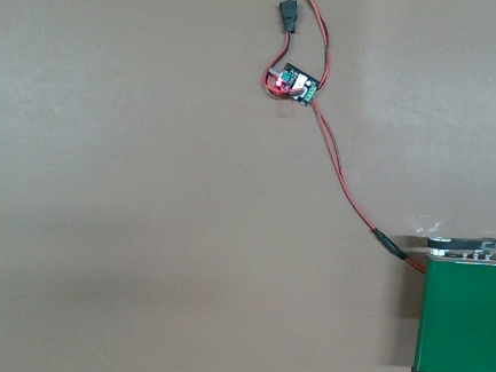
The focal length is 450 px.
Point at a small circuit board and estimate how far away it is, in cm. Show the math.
Pixel: (292, 79)
Opposite edges: (280, 74), (313, 94)
Apparent size = √((313 - 280)² + (94 - 74)²) = 39 px
Real size ≈ 4.9 cm
Distance = focal length × real size / apparent size = 450 × 4.9 / 39 = 56.5 cm
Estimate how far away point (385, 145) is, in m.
0.58
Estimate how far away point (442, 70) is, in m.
0.57
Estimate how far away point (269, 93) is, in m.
0.57
